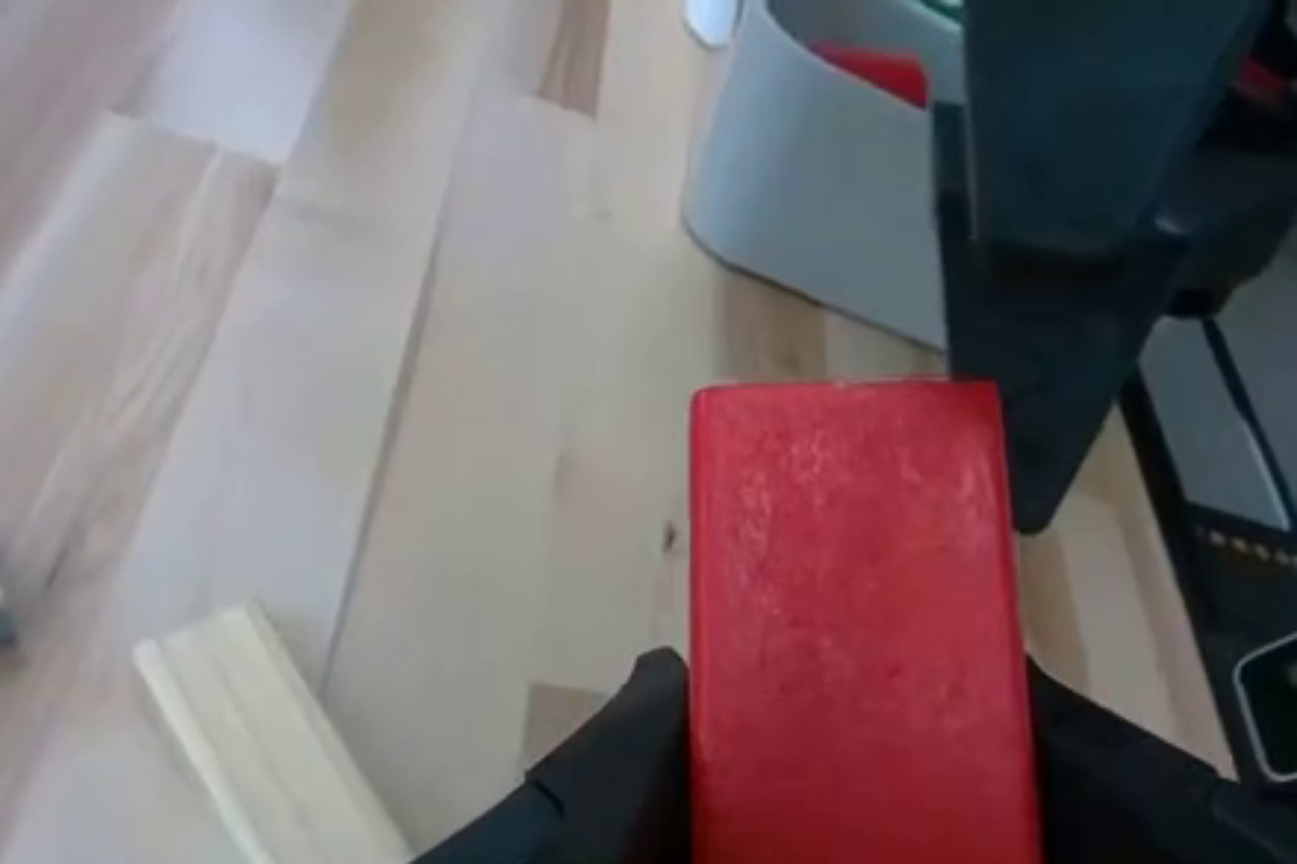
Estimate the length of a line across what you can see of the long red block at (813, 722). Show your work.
Actual size ≈ 2.8 cm
Endpoints: (690, 724), (1026, 720)
Size in the image = √((1026 - 690)² + (724 - 720)²) = 336 px
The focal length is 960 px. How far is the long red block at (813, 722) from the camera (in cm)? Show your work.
Distance = focal length · actual size / size in the image = 960 · 2.8 / 336 = 8.0 cm
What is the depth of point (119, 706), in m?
0.180
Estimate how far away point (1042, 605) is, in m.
0.311
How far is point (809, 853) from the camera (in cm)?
7.7
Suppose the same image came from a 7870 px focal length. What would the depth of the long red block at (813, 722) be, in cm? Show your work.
Distance = focal length · actual size / size in the image = 7870 · 2.8 / 336 = 65.6 cm
